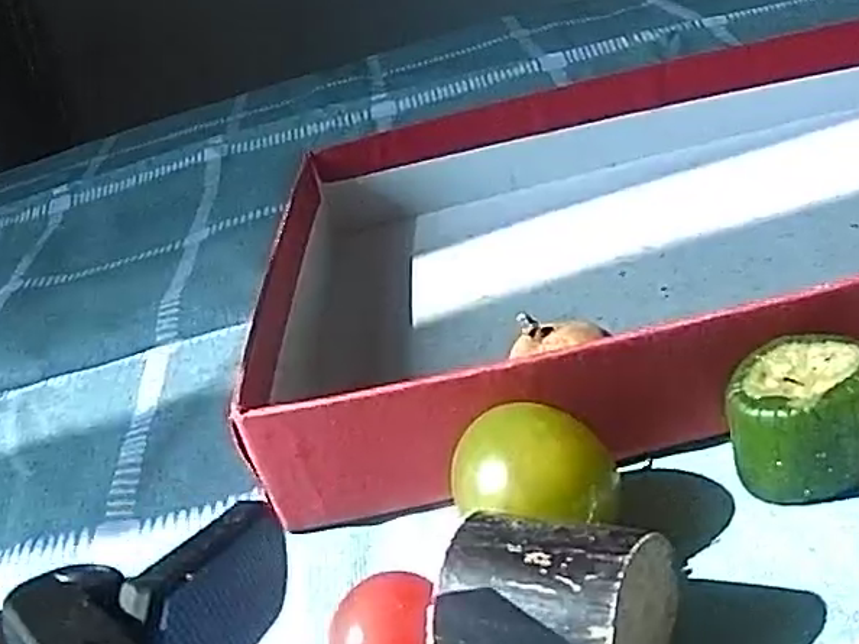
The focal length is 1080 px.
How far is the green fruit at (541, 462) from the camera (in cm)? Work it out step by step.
Real span ≈ 3.2 cm
Endpoints: (453, 456), (616, 468)
Span in pixels = √((616 − 453)² + (468 − 456)²) = 163 px
Distance from the camera = focal length × real span / span in pixels = 1080 × 3.2 / 163 = 21.2 cm
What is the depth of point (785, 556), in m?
0.204
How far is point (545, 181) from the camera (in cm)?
40.0
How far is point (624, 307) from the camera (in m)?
0.304
